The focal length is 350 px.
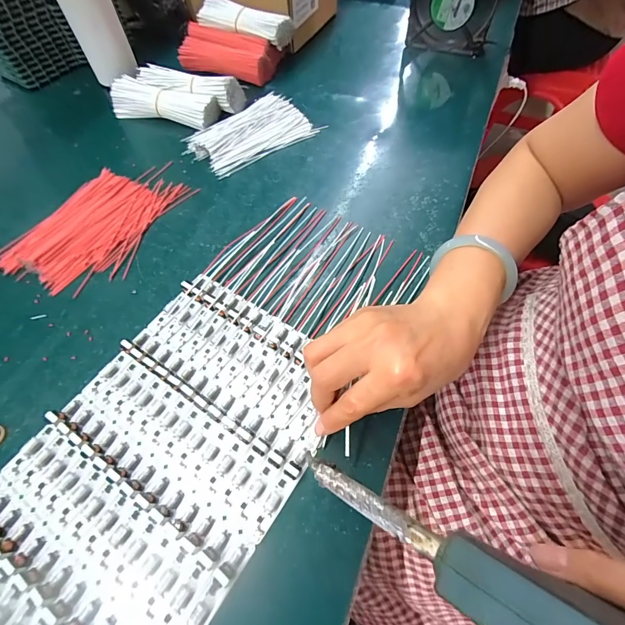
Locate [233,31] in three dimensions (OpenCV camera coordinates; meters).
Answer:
(-0.125, -0.445, 0.555)

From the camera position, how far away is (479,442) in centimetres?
32.1

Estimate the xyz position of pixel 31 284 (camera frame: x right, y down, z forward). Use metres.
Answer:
(-0.289, -0.029, 0.361)

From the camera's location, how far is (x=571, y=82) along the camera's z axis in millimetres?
990

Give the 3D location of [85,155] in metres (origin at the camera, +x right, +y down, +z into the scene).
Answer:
(-0.310, -0.214, 0.478)

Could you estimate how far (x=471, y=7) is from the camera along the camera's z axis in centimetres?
50.1

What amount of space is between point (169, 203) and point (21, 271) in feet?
0.553

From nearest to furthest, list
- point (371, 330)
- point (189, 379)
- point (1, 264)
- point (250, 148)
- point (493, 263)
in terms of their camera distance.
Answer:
1. point (371, 330)
2. point (493, 263)
3. point (189, 379)
4. point (1, 264)
5. point (250, 148)

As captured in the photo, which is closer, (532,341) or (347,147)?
(532,341)

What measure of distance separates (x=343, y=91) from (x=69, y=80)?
1.494ft

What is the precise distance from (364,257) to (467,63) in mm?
431

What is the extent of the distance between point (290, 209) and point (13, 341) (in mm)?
302

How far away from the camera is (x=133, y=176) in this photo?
46.9 centimetres

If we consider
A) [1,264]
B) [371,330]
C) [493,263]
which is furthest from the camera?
[1,264]

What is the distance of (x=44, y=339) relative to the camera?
0.327 meters

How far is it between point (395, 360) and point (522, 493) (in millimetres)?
188

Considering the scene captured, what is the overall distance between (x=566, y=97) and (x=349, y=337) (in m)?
1.242

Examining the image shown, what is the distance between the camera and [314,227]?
38.7 cm

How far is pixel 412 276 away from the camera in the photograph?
34.8 centimetres

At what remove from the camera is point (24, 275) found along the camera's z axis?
366mm

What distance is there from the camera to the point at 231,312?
1.050 ft

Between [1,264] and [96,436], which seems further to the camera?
[1,264]
